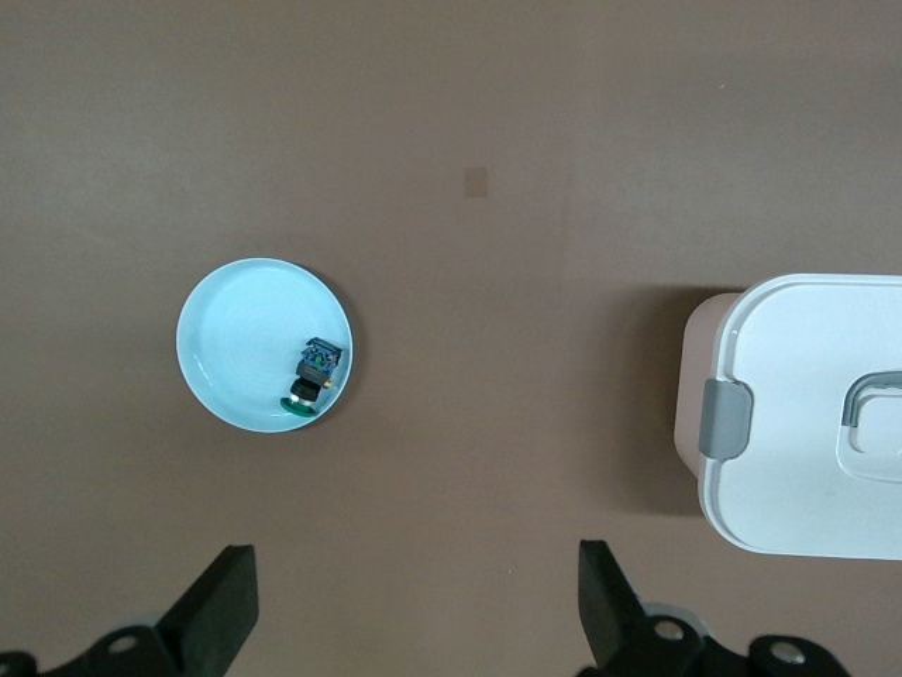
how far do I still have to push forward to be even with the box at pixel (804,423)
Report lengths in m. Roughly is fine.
~0.27 metres.

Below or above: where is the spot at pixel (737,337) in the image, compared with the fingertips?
Above.

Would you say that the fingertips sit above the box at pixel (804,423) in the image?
No.

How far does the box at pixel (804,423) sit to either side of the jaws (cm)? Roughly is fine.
Right: 29 centimetres.

